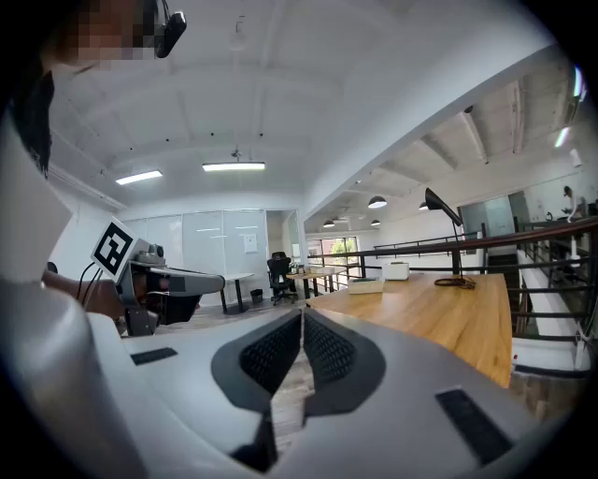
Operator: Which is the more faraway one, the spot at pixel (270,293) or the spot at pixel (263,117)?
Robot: The spot at pixel (270,293)
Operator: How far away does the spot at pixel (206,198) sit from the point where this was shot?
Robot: About 3.33 meters
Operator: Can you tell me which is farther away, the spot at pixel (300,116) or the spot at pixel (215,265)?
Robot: The spot at pixel (215,265)
